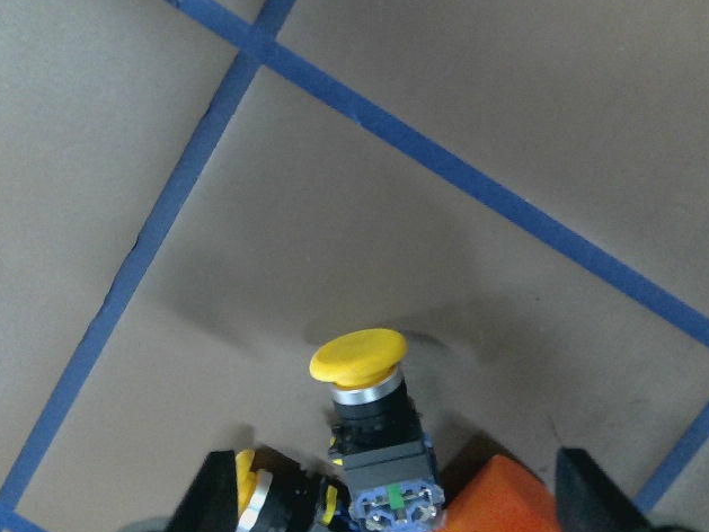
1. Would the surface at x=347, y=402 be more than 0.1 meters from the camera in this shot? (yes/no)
Yes.
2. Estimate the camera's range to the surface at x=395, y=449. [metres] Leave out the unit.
0.198
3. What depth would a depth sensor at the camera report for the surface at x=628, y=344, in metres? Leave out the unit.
0.217
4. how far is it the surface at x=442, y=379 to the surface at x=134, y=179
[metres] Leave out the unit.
0.152
